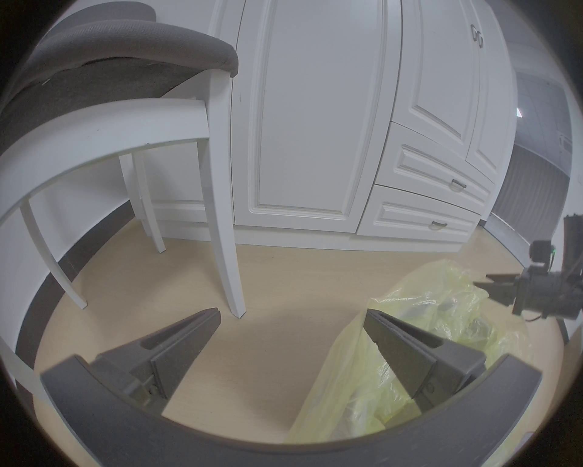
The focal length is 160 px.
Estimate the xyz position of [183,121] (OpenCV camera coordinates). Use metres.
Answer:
(-0.091, -0.095, 0.099)

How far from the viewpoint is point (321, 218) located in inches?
18.92

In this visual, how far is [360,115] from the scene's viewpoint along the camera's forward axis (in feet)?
1.028

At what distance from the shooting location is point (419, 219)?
499 millimetres

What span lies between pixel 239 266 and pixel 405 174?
58.2 cm

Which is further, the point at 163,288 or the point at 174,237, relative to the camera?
the point at 174,237

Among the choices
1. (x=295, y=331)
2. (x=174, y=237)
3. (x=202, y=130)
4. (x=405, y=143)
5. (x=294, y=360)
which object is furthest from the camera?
(x=174, y=237)

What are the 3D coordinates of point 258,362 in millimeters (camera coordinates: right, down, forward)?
(-62, 249, 248)

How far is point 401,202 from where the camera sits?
45.5 centimetres

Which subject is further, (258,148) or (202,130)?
(258,148)

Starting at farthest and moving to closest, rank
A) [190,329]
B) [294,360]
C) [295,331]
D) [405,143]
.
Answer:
1. [405,143]
2. [295,331]
3. [294,360]
4. [190,329]

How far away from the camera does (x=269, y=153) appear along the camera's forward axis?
0.366 metres

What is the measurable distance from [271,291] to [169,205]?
1.358 ft

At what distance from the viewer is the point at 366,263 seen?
52.6cm

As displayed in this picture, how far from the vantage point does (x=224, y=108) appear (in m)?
0.126

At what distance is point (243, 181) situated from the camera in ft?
1.322

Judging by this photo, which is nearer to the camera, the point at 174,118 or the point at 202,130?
the point at 174,118

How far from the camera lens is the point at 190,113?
0.101m

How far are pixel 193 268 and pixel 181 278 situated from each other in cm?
4.8

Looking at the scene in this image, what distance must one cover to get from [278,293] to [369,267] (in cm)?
33.4

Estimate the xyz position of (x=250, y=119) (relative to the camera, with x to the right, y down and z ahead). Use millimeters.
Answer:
(-96, -270, 313)

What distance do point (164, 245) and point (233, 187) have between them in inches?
13.70

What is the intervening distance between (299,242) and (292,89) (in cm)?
44.6
